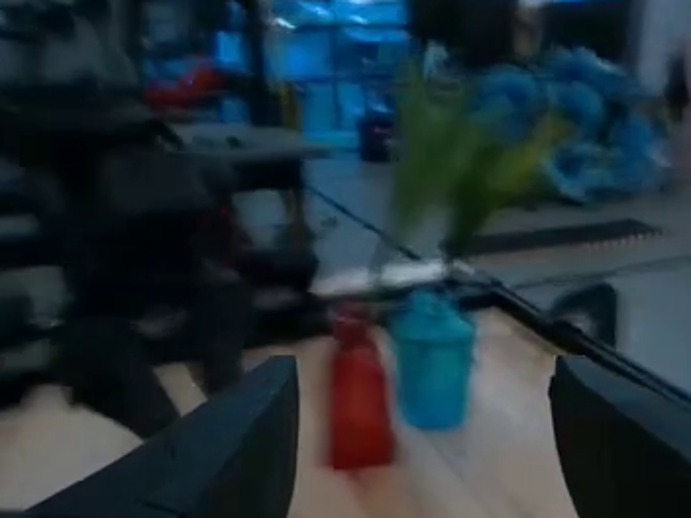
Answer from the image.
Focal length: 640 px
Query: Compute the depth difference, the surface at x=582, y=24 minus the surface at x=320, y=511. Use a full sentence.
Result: The surface at x=582, y=24 sits deeper in the scene than the surface at x=320, y=511, by 4.517 m.
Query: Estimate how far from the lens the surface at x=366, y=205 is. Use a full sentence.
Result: The camera sees the surface at x=366, y=205 at a depth of 4.738 m.
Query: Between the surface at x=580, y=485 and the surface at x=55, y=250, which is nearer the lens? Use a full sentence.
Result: Of the surface at x=55, y=250 and the surface at x=580, y=485, the lower depth value goes to the surface at x=580, y=485.
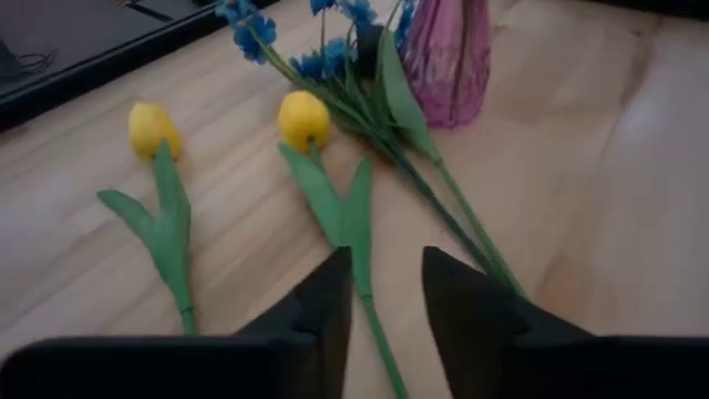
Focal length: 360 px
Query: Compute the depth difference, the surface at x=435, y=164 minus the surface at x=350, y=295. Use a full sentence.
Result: The surface at x=435, y=164 sits deeper in the scene than the surface at x=350, y=295, by 0.144 m.
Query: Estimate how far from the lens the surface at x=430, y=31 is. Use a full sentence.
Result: The camera sees the surface at x=430, y=31 at a depth of 0.234 m.
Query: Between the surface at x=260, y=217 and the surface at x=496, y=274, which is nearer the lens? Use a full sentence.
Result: Of the surface at x=496, y=274 and the surface at x=260, y=217, the lower depth value goes to the surface at x=496, y=274.
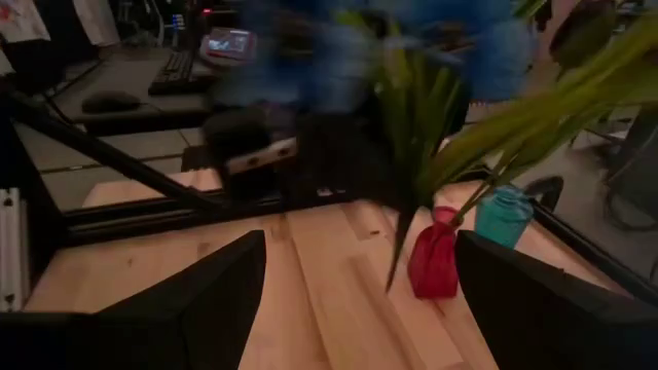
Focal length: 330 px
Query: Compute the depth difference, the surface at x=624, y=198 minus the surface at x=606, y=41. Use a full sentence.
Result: The surface at x=624, y=198 sits deeper in the scene than the surface at x=606, y=41, by 1.723 m.
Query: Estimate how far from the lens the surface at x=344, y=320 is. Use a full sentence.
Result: The camera sees the surface at x=344, y=320 at a depth of 0.382 m.
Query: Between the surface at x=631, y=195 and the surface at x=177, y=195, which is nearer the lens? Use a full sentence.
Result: Of the surface at x=177, y=195 and the surface at x=631, y=195, the lower depth value goes to the surface at x=177, y=195.
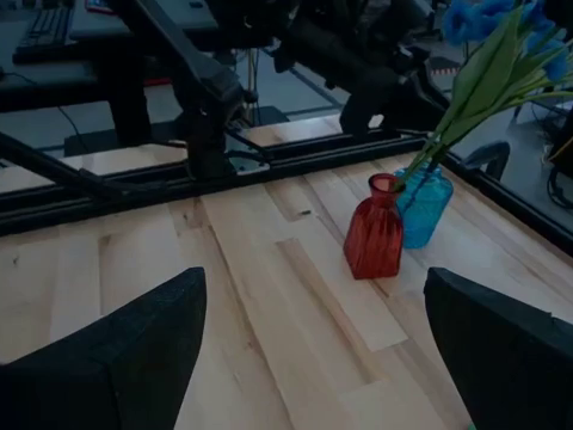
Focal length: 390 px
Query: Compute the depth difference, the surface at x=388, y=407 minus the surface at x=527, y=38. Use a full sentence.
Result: The surface at x=388, y=407 sits deeper in the scene than the surface at x=527, y=38, by 0.058 m.
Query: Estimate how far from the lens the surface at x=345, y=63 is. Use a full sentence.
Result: The camera sees the surface at x=345, y=63 at a depth of 0.387 m.
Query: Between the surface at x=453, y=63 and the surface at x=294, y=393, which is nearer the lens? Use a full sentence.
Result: Of the surface at x=294, y=393 and the surface at x=453, y=63, the lower depth value goes to the surface at x=294, y=393.
